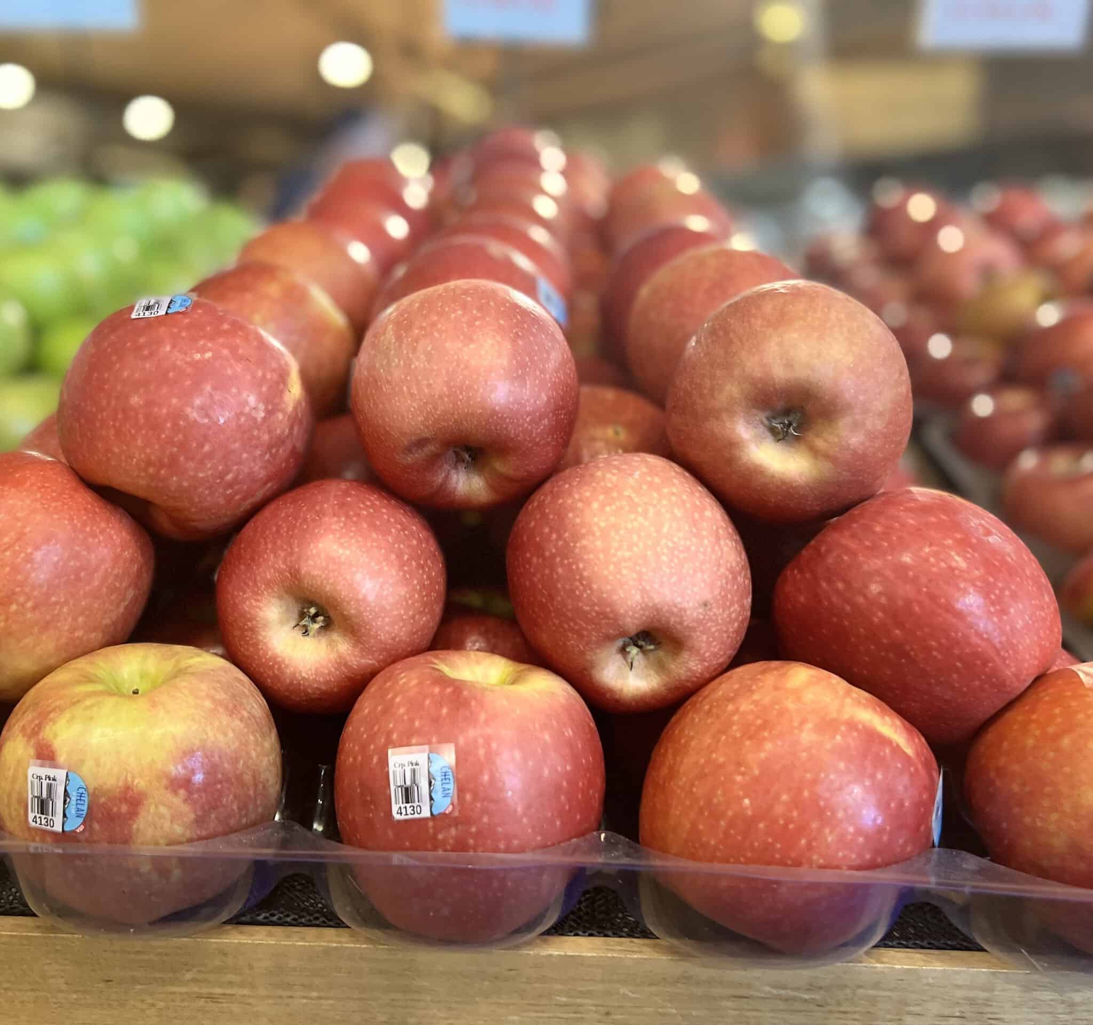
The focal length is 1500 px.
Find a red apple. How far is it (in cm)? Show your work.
Pixel: (787, 800)
Endpoints: (641, 813), (936, 789)
Size in pixels = sqrt((936 - 641)^2 + (813 - 789)^2) = 296 px
Actual size: about 7.9 cm
Distance from the camera = focal length * actual size / size in pixels = 1500 * 7.9 / 296 = 40.0 cm
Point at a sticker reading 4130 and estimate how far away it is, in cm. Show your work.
Pixel: (422, 780)
Endpoints: (419, 818), (425, 744)
Size in pixels = sqrt((425 - 419)^2 + (818 - 744)^2) = 74 px
Actual size: about 1.9 cm
Distance from the camera = focal length * actual size / size in pixels = 1500 * 1.9 / 74 = 38.5 cm
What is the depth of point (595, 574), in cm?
41.9
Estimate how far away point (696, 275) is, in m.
0.531
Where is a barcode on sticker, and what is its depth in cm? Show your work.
Pixel: (409, 783)
Endpoints: (406, 753), (411, 818)
Size in pixels = sqrt((411 - 406)^2 + (818 - 753)^2) = 65 px
Actual size: about 1.7 cm
Distance from the camera = focal length * actual size / size in pixels = 1500 * 1.7 / 65 = 39.2 cm
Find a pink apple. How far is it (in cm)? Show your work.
Pixel: (920, 610)
Endpoints: (787, 566), (1056, 651)
Size in pixels = sqrt((1056 - 787)^2 + (651 - 566)^2) = 282 px
Actual size: about 8.1 cm
Distance from the camera = focal length * actual size / size in pixels = 1500 * 8.1 / 282 = 43.1 cm
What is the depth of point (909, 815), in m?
0.401
